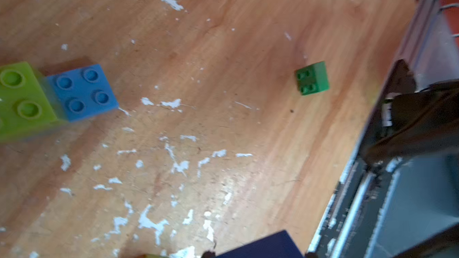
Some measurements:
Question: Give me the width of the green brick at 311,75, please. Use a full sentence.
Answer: A grasp on the green brick at 311,75 requires a jaw opening of about 36 mm.

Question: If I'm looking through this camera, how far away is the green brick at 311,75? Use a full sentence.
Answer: The distance between the camera and the green brick at 311,75 comes out to 273 mm.

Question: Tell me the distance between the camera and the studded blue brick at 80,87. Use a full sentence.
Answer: From the lens, the studded blue brick at 80,87 is about 163 mm away.

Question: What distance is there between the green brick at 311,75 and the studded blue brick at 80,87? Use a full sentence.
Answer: In the real scene, the green brick at 311,75 and the studded blue brick at 80,87 are separated by 222 mm, point to point.

